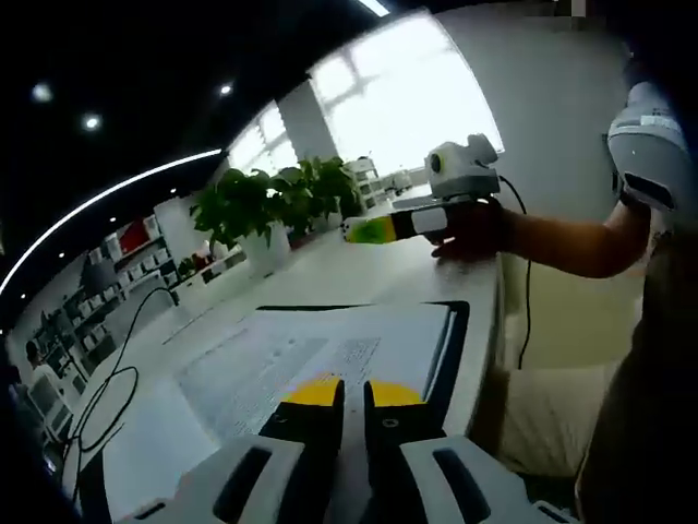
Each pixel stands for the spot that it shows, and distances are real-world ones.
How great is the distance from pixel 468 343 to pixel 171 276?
4.963m

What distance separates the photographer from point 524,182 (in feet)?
5.230

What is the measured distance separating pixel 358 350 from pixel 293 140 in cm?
313.1

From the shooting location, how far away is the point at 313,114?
2.271 meters

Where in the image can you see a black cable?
(115, 371)

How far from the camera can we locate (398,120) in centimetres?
196.4

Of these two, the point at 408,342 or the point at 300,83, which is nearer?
the point at 408,342

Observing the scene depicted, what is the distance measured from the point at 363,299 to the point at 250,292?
1.106ft

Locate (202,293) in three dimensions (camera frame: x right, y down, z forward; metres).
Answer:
(-0.609, 0.068, 0.780)

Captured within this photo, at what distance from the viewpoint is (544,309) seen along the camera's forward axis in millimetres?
1029

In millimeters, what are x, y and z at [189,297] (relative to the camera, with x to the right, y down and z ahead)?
(-733, 95, 832)

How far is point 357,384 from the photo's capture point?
14.2 cm

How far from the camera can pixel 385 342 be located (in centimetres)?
17.4

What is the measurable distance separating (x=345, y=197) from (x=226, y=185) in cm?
53.3

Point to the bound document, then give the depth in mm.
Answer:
(327, 354), 184 mm

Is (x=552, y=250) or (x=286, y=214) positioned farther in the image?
(x=286, y=214)

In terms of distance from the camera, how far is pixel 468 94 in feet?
4.803

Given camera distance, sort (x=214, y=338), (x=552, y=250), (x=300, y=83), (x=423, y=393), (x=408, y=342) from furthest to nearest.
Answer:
(x=300, y=83)
(x=214, y=338)
(x=552, y=250)
(x=408, y=342)
(x=423, y=393)

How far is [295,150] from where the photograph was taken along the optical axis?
2649 millimetres
